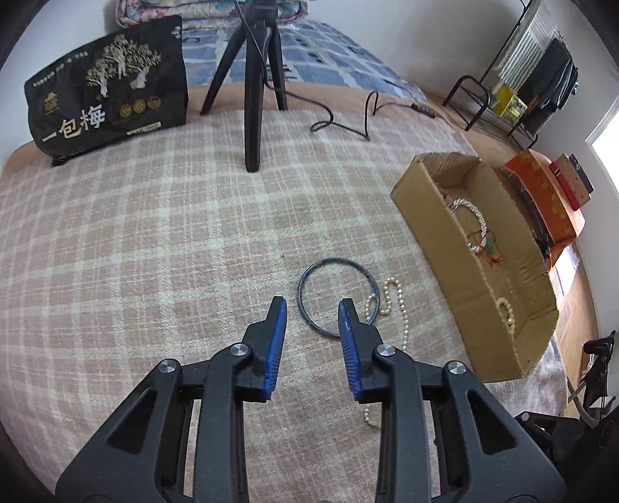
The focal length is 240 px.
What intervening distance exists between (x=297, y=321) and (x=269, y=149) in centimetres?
18.9

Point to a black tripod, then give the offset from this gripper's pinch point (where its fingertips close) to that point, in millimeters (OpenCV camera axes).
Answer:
[253, 116], offset (-56, -163, 80)

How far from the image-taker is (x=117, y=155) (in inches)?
8.00

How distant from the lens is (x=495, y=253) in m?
0.267

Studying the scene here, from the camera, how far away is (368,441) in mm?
138

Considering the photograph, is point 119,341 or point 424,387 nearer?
point 424,387

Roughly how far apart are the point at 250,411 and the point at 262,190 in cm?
19.3

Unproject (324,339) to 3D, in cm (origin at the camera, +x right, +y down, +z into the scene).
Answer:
(1.1, 7.3, 17.4)

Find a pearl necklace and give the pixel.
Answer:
(404, 313)

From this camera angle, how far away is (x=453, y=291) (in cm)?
20.3

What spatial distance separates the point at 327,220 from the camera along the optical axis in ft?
0.743

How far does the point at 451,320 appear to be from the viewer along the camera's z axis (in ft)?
0.675

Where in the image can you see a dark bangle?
(334,260)

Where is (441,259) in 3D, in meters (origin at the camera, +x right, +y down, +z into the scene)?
(0.130, 0.015, 0.211)

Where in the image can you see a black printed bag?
(108,89)

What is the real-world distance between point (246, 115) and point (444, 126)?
1.468ft

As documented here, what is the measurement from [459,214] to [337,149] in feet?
0.608

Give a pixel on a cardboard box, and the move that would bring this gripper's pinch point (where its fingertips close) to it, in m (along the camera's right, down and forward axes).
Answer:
(445,251), offset (0.130, -0.027, 0.073)

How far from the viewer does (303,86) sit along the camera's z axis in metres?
0.348

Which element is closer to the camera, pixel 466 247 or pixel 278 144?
pixel 466 247

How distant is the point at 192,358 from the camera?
0.143 meters
